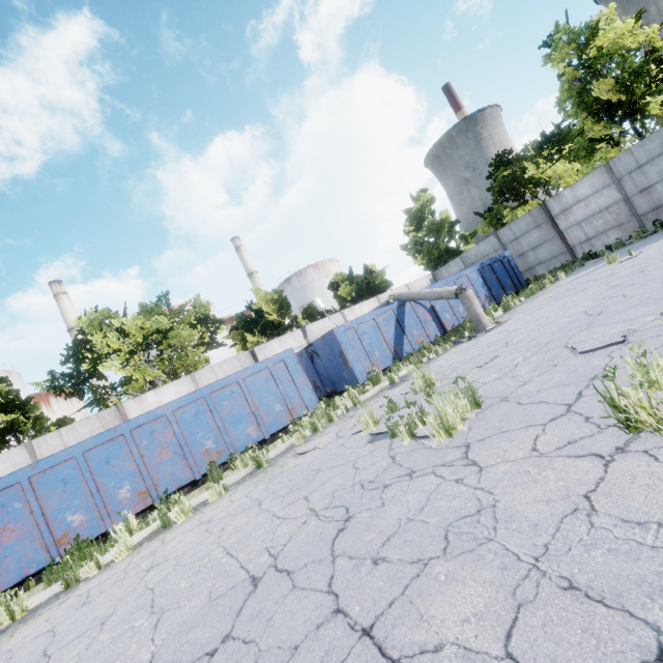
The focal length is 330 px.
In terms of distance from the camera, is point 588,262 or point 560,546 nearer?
point 560,546

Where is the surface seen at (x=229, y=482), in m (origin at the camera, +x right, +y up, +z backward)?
(-2.15, -3.18, -7.00)

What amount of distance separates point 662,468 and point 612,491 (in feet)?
1.02

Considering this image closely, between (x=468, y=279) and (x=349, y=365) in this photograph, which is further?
(x=468, y=279)

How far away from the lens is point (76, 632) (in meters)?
3.67

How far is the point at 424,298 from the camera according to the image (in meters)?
12.0

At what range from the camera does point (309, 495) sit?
4.23 metres

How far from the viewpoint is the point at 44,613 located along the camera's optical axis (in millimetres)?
4828

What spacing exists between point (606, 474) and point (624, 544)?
60 centimetres

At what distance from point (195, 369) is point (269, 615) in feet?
59.7

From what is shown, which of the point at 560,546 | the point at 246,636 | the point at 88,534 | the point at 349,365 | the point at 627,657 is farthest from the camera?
the point at 349,365

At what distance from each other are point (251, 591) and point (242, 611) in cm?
22

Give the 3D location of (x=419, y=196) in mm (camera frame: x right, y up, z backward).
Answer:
(6734, 10399, -25500)

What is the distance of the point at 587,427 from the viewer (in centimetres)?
269

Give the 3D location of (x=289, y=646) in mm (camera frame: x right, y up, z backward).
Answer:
(-253, -1900, -1997)

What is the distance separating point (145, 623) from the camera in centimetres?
312

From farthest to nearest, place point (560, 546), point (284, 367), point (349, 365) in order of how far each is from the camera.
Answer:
point (349, 365)
point (284, 367)
point (560, 546)

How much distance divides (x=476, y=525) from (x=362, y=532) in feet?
3.30

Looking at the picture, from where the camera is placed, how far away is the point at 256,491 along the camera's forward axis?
18.4 ft

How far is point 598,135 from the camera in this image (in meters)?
14.8

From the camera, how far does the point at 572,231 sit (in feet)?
55.9

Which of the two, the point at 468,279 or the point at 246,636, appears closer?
the point at 246,636

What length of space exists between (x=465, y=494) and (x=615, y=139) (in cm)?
2160
